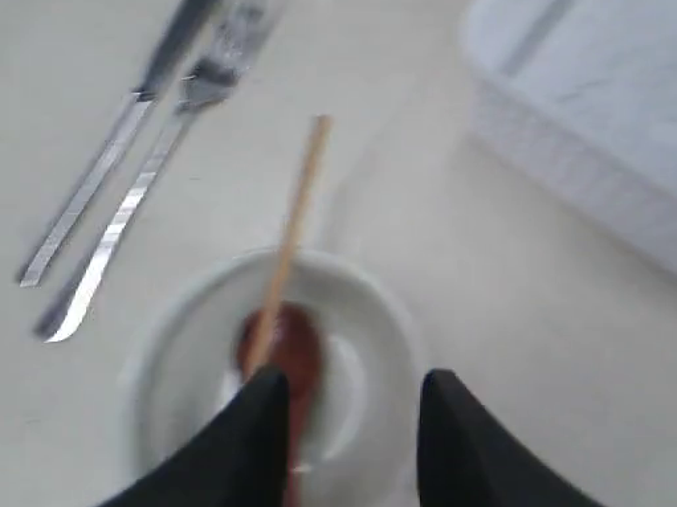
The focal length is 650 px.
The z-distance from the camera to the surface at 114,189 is 13.4 in.
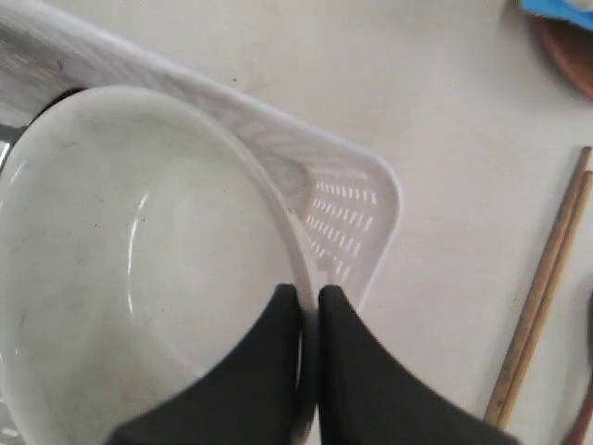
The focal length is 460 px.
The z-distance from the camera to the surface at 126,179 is 6.5 in.
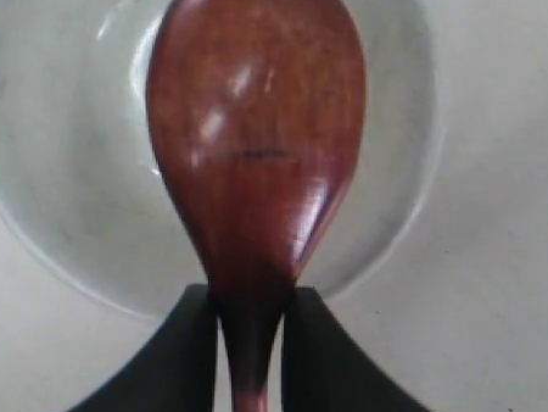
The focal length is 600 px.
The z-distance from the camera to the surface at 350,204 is 7.0 in.
